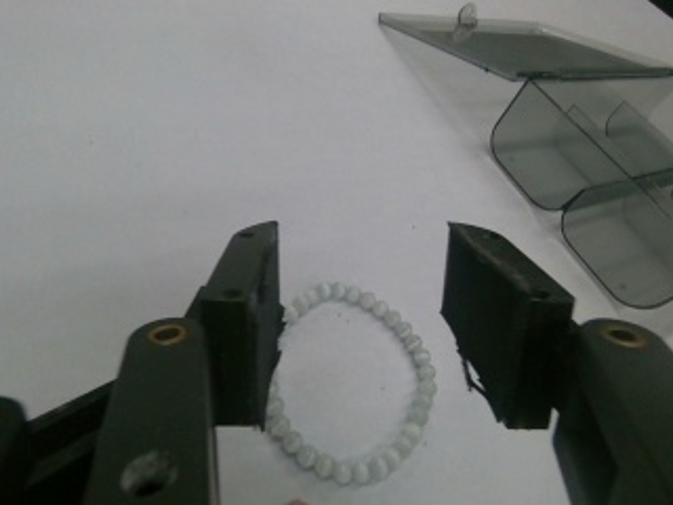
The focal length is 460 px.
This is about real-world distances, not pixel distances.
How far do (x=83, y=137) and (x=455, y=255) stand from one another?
0.494 feet

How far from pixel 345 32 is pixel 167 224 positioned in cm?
19.8

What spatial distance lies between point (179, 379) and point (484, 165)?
0.23 metres

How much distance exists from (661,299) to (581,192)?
59 millimetres

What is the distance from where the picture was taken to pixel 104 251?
148 millimetres

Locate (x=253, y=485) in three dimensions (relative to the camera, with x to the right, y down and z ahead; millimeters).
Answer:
(-23, 64, 124)

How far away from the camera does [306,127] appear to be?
0.733 ft

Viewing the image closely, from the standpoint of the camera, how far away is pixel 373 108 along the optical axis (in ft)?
0.83

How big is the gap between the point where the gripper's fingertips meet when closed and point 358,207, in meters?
0.09

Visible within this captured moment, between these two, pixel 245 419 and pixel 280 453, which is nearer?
pixel 245 419

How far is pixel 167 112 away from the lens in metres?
0.20

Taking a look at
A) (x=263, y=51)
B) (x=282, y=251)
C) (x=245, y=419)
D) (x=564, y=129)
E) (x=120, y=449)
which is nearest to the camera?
(x=120, y=449)

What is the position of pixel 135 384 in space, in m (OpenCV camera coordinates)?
(-0.027, 0.018, 0.060)

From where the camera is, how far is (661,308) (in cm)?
23.5

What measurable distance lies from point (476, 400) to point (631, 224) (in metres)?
0.11

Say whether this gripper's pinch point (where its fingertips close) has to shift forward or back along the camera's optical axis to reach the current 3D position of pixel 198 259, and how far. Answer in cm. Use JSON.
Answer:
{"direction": "forward", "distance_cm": 4.7}

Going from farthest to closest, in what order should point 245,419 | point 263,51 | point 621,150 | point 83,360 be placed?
point 621,150, point 263,51, point 83,360, point 245,419

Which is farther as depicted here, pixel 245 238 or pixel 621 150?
pixel 621 150

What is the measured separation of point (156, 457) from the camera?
4.9 cm

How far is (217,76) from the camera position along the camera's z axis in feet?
0.73

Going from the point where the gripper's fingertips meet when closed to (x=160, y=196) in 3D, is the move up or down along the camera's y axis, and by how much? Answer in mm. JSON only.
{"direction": "up", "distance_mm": 23}

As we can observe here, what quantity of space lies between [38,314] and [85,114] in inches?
3.57

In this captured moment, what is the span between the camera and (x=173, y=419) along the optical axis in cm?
5.4

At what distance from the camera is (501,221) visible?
232mm

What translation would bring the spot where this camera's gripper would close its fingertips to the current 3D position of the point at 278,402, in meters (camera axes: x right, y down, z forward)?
(-0.023, 0.044, 0.027)

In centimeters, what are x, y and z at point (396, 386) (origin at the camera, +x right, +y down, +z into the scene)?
(2.0, 4.6, 15.7)
